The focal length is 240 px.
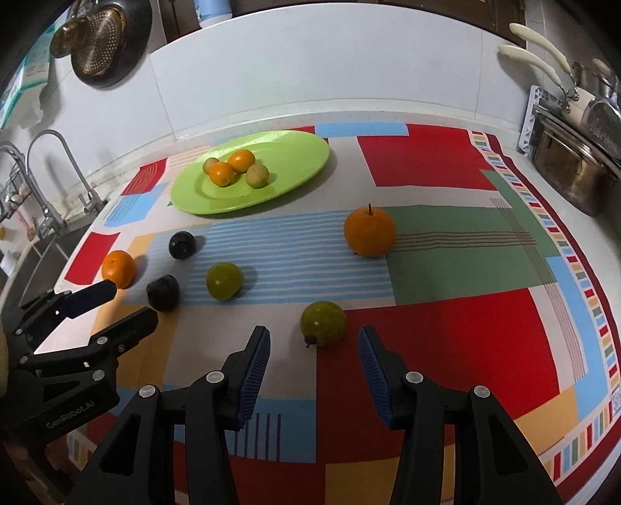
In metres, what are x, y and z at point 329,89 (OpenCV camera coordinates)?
(0.025, -0.294, 0.315)

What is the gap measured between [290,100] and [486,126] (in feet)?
1.225

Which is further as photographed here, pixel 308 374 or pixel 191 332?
pixel 191 332

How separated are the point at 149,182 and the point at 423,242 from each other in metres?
0.457

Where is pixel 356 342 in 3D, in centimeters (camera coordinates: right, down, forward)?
(2.7, 4.8, 14.5)

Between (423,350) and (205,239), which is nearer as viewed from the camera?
(423,350)

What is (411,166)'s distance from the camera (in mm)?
276

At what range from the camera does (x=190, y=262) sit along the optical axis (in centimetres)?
20.6

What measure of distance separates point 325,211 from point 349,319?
11.6cm

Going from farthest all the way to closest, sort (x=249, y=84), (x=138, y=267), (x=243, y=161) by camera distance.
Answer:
(x=249, y=84) → (x=243, y=161) → (x=138, y=267)

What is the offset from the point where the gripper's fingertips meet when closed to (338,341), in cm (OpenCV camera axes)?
(1.4, 1.1, 1.8)

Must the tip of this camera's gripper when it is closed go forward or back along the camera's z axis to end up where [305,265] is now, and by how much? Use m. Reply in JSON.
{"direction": "forward", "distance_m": 0.060}

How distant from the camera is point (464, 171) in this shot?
0.871ft

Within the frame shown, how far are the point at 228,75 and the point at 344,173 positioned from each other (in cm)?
27.4

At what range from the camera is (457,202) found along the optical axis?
8.77 inches

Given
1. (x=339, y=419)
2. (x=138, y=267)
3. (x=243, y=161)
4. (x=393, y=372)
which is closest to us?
(x=393, y=372)

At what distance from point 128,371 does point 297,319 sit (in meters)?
0.152

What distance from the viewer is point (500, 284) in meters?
0.156

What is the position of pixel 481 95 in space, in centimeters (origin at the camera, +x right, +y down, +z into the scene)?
(31.6, -32.2, 27.6)

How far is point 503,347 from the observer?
12.4cm

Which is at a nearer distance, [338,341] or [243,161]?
[338,341]

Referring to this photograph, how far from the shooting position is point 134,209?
30.0cm

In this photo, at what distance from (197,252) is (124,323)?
11.6 centimetres

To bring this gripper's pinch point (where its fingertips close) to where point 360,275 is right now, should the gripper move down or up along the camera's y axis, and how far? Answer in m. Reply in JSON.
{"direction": "up", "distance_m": 0.030}

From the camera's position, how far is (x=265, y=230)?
22.1 cm

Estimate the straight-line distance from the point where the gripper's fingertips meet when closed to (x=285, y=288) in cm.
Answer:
5.7

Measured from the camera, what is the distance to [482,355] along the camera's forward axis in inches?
4.91
